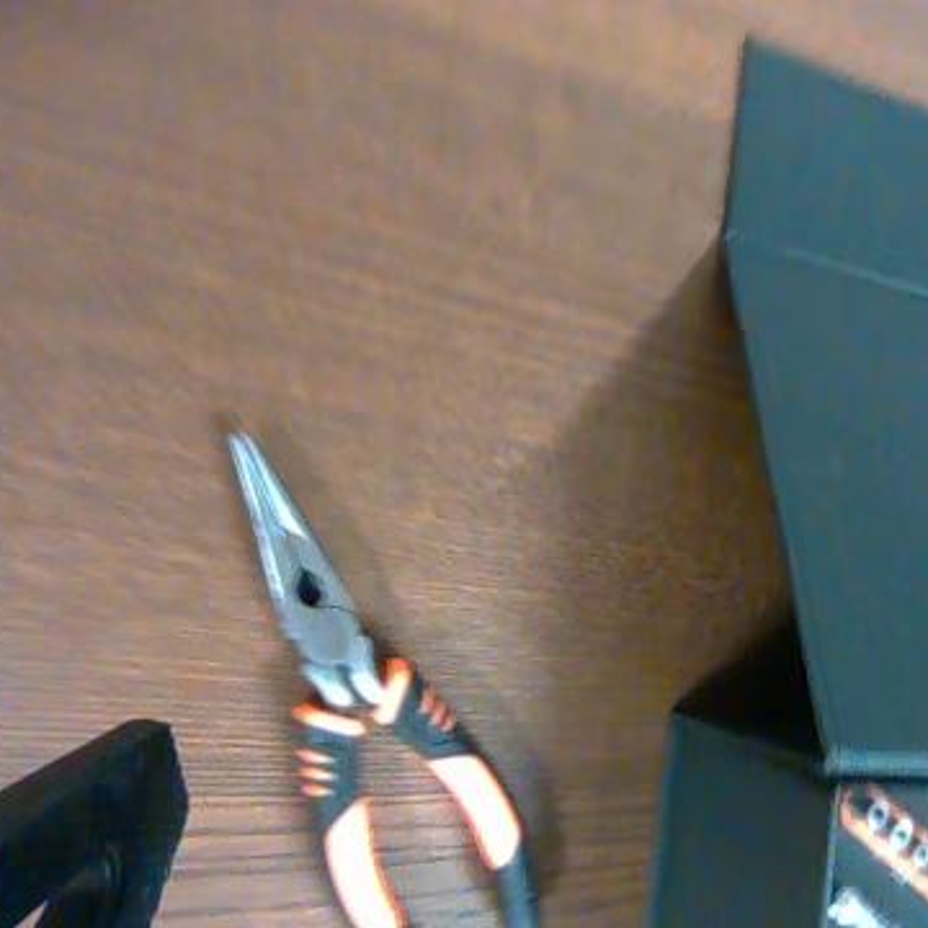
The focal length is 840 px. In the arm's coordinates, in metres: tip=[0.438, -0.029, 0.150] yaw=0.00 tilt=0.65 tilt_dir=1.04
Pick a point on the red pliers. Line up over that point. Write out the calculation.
Red pliers: at (364, 697)
Spot straight below the gripper: (379, 626)
Offset right in the picture: about -0.006 m
Offset up in the picture: about -0.018 m
Picture right, in the arm's axes = (cos(yaw), sin(yaw)) = (cos(0.00), sin(0.00)) = (1.000, 0.000)
Picture up, in the arm's axes = (-sin(yaw), cos(yaw)) = (0.000, 1.000)
Move = offset right * picture right + offset up * picture up = -0.006 * (1.000, 0.000) + (-0.018) * (0.000, 1.000) = (-0.006, -0.018) m
Goal = tip + move = (0.438, -0.029) + (-0.006, -0.018) = (0.432, -0.047) m
Distance to move = sqrt((-0.006)^2 + (-0.018)^2) = 0.019 m
Lined up already (within 0.02 m)? 0.019 < 0.02, so yes
